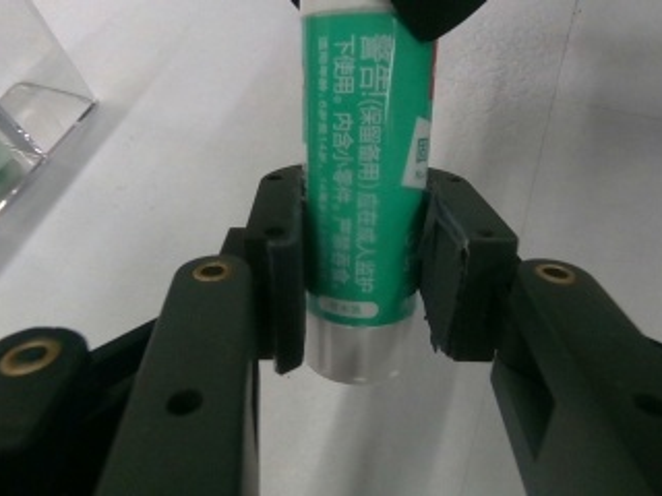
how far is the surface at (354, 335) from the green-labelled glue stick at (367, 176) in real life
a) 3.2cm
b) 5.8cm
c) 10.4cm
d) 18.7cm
a) 3.2cm

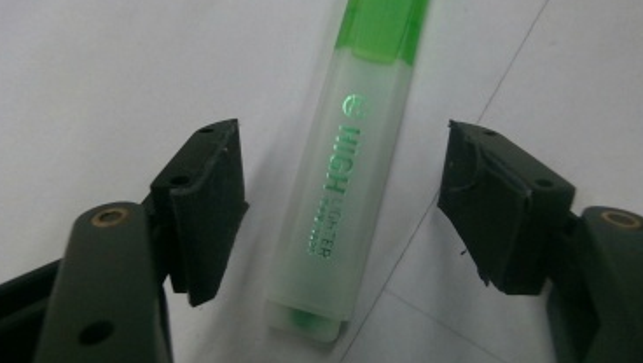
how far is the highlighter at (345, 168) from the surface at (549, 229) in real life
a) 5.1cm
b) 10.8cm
a) 5.1cm

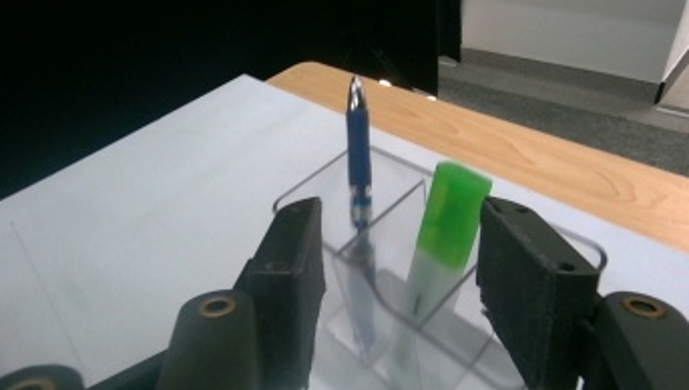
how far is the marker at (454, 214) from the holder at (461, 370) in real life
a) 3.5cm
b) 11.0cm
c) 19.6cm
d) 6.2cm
d) 6.2cm

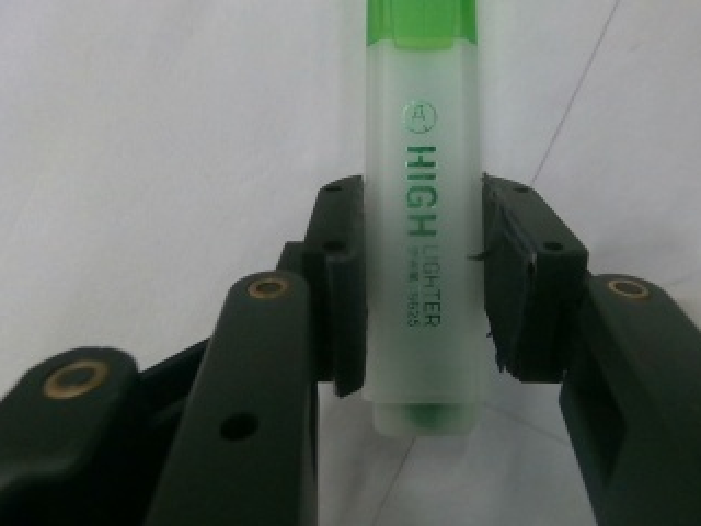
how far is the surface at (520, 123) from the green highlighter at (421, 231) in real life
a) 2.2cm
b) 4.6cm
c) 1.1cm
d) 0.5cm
b) 4.6cm

